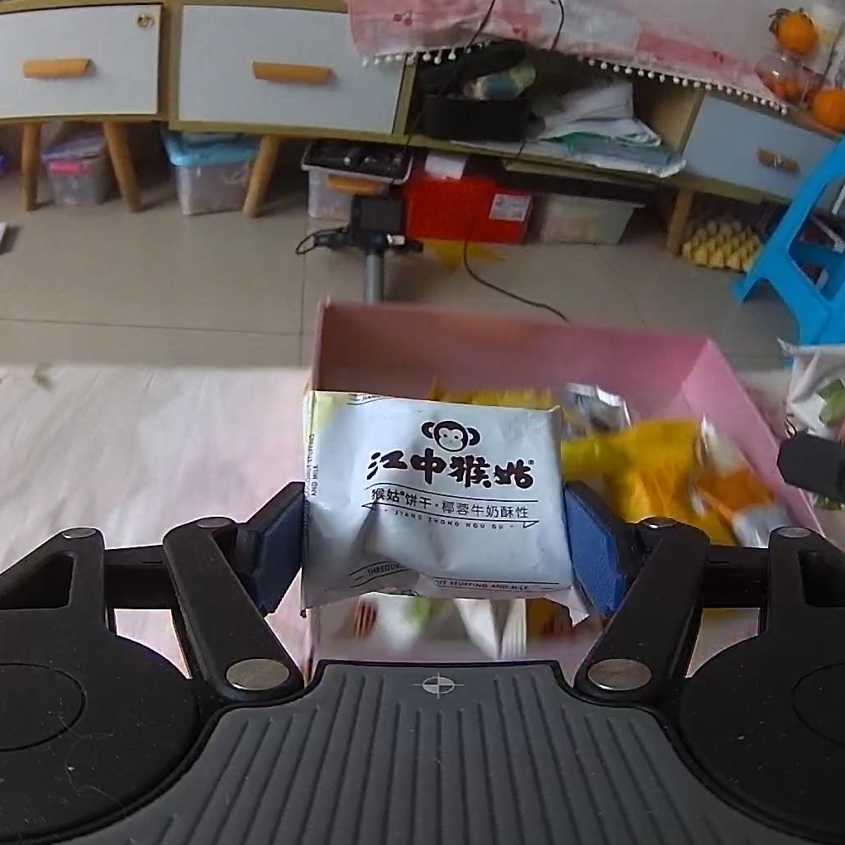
**Question:** How wide do my fingers need to spread to hold the white packet? (in millimetres)
**Answer:** 59 millimetres

